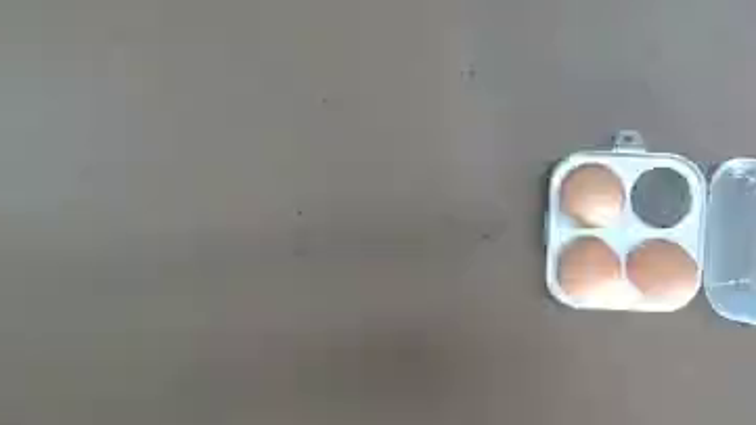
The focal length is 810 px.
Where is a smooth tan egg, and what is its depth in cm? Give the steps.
Pixel: (589, 275)
Endpoints: (591, 237), (591, 304)
Span in the image = 304 - 237 = 67 px
Actual span ≈ 4.4 cm
Distance = focal length · actual span / span in the image = 810 · 4.4 / 67 = 53.2 cm
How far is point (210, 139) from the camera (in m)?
0.57
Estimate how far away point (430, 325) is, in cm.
57.7
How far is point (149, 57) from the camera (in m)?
0.57
